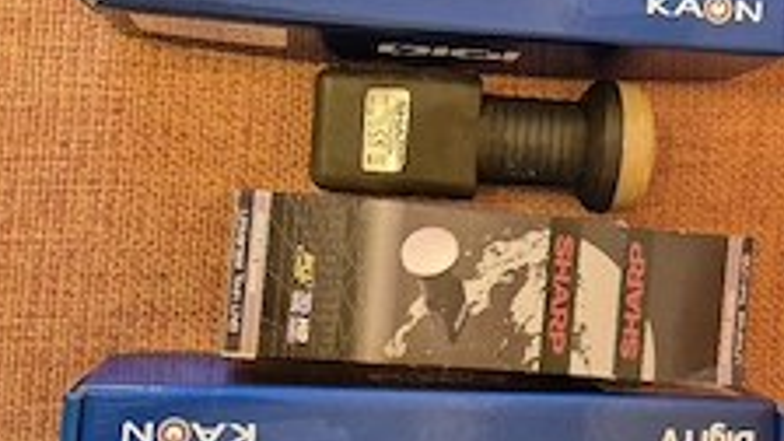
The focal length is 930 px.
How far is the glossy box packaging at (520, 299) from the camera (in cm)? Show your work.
Edges: (229, 272), (745, 309)
Real size ≈ 23.4 cm
Size in pixels = sqrt((745 - 229)^2 + (309 - 272)^2) = 517 px
Depth = focal length * real size / size in pixels = 930 * 23.4 / 517 = 42.1 cm
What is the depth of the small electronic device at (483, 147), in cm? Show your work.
Edges: (313, 127), (655, 151)
Real size ≈ 15.6 cm
Size in pixels = sqrt((655 - 313)^2 + (151 - 127)^2) = 343 px
Depth = focal length * real size / size in pixels = 930 * 15.6 / 343 = 42.3 cm
